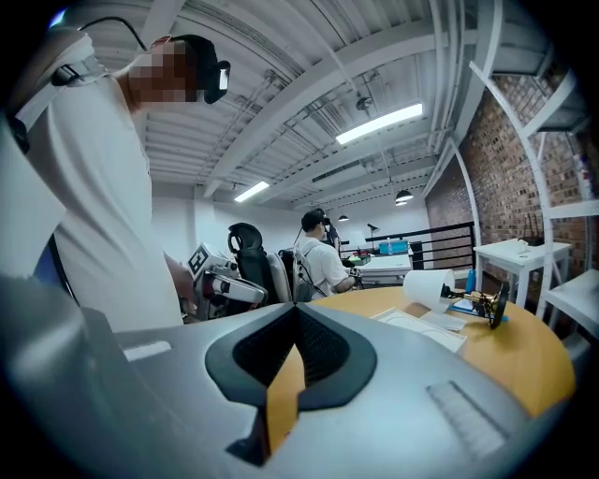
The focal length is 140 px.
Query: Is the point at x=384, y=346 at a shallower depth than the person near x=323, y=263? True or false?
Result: True.
